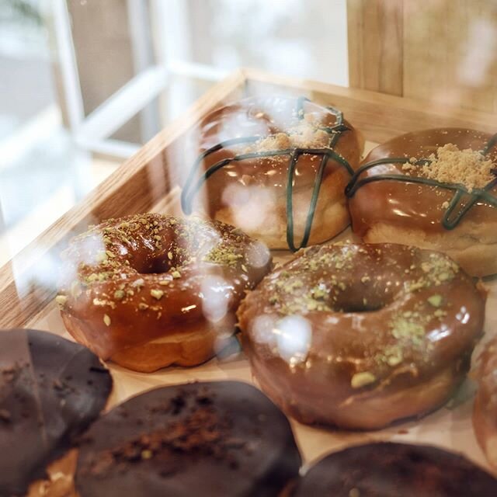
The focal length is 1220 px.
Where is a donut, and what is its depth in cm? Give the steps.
Position in the image: (361, 334)
Edges: (245, 348), (482, 320)
Span in pixels = √((482 - 245)² + (348 - 320)²) = 239 px
Actual span ≈ 9.3 cm
Depth = focal length · actual span / span in pixels = 1220 · 9.3 / 239 = 47.5 cm
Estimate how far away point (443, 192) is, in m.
0.539
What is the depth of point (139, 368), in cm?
50.6
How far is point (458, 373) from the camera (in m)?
0.472
